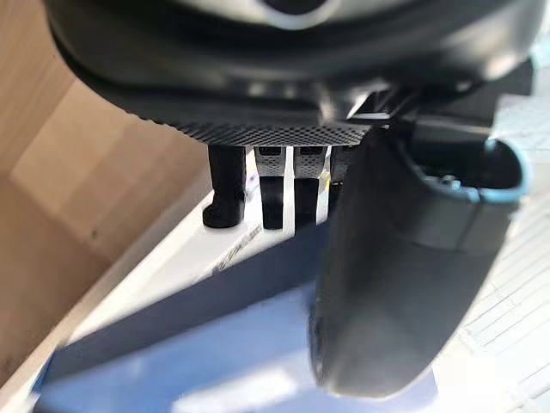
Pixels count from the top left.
From the look of it, the surface at (376, 86) is 0.046 metres from the camera.
Measured point to point, the blue folder at (216, 345) and the surface at (256, 385) are 0.045 metres apart.
Of the surface at (279, 225) and the blue folder at (216, 345), the one nearer the lens is the blue folder at (216, 345).
The distance from the surface at (358, 393) to the surface at (352, 385) is 0.005 metres.
The vector from the surface at (128, 24) to the surface at (376, 86) has a length of 0.041 metres.
